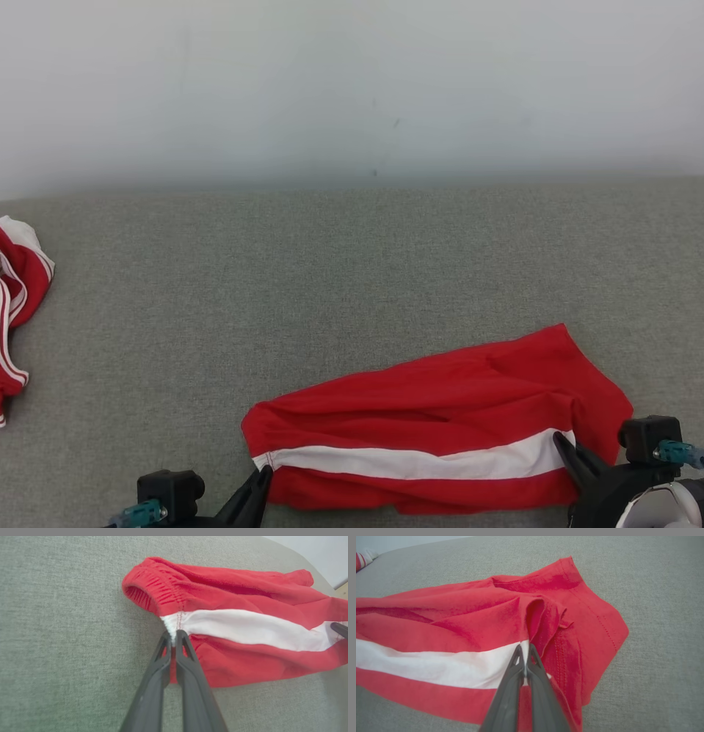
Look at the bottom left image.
[request] Is the red garment at (x=244, y=589) at less than 8.9 centimeters from the camera? True or false?
[reply] false
[request] Which one is farther, camera-wise: the spot at pixel (x=76, y=542) or the grey cushion at (x=34, y=603)?
[reply] Probably the spot at pixel (x=76, y=542).
[request] From this vantage point, how far off is the spot at pixel (x=209, y=597)? No need to be exact.
[reply] I'd estimate 14 centimeters.
[request] Determine whether the spot at pixel (x=182, y=537) is positioned farther from the camera than the spot at pixel (x=99, y=700). True or false?
[reply] true
[request] For the log: distance between the grey cushion at (x=34, y=603) and the spot at pixel (x=99, y=700)? No need to be exact.
[reply] Approximately 8 centimeters.
